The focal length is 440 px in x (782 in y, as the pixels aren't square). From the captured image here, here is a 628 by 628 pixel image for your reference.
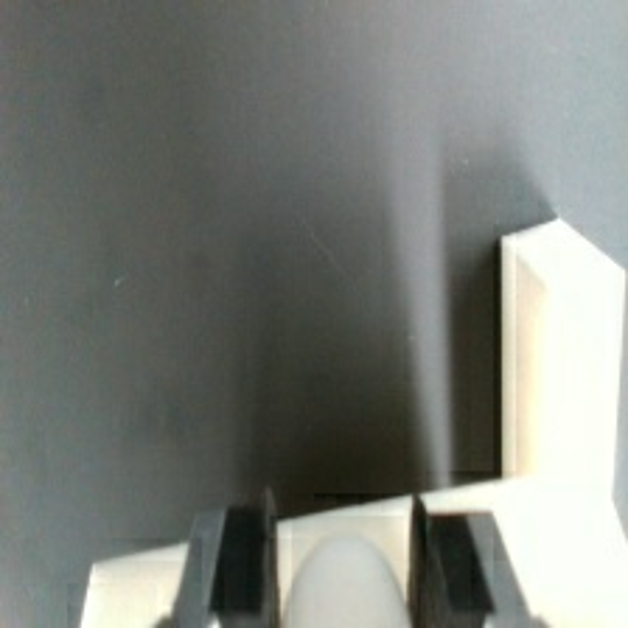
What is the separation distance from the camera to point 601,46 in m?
0.139

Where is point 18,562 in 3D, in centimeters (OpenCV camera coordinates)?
(-10.7, 5.1, 15.7)

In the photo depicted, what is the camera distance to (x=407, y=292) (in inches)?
5.91

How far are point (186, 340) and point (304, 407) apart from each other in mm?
42

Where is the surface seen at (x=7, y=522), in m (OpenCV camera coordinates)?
(-0.108, 0.042, 0.154)

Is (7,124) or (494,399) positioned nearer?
(7,124)

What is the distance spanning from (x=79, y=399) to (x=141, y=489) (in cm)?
2.7

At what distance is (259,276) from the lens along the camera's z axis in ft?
0.473

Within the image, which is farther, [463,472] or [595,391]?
[463,472]

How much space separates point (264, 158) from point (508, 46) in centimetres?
7.7

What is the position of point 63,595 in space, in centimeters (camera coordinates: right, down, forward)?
(-9.3, 5.9, 16.2)

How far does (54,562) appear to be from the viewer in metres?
0.159

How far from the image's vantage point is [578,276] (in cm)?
12.6

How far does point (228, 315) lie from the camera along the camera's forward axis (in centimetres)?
14.6

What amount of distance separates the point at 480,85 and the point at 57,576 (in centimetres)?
17.3

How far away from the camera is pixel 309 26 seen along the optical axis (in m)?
0.130

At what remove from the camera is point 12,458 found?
0.489ft

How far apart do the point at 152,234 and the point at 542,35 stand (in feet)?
0.411

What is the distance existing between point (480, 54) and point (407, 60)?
2.3cm

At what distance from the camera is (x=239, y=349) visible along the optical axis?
0.149 metres
